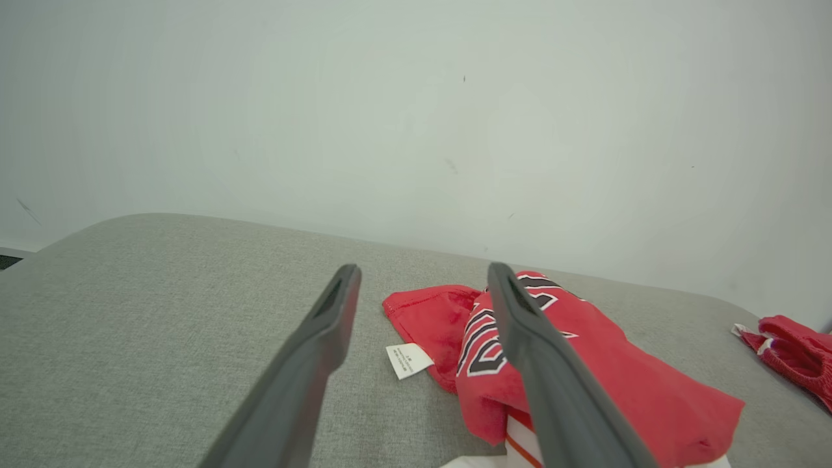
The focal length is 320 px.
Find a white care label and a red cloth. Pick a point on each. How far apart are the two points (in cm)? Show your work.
White care label: at (408, 356), depth ≈ 23.7 cm
Red cloth: at (683, 415), depth ≈ 14.9 cm
Offset in the image plane ≈ 13.6 cm
Depth offset = 23.7 − 14.9 = 8.8 cm
Distance = √(offset in the image plane² + depth offset²) = √(13.6² + 8.8²) = 16.2 cm
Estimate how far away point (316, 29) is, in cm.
50.4
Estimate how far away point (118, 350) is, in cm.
20.2
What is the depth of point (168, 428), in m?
0.167
